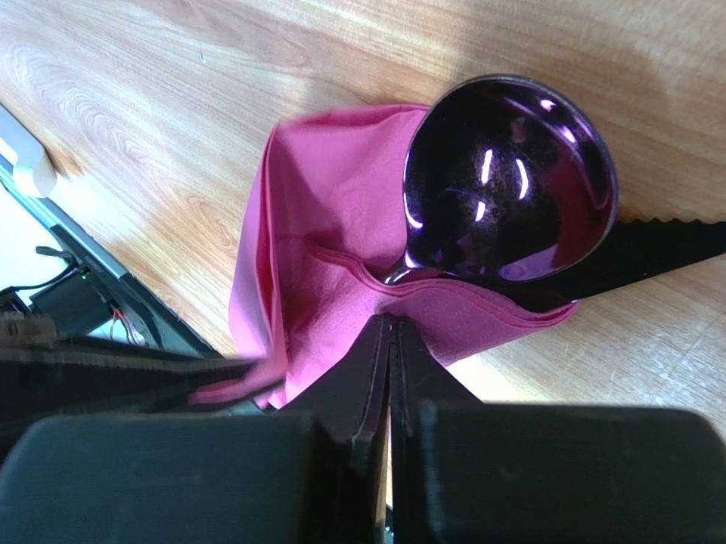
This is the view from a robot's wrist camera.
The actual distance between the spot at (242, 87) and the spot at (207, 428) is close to 13.5 centimetres.
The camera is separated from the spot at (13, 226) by 75.0 centimetres.
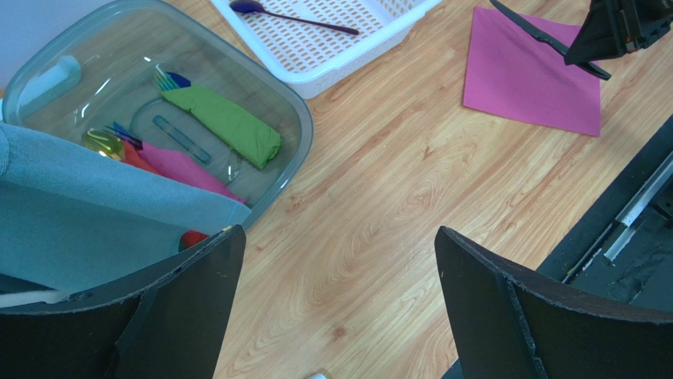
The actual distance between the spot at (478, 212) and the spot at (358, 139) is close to 19.0 centimetres.
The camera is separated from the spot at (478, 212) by 45.0 centimetres.
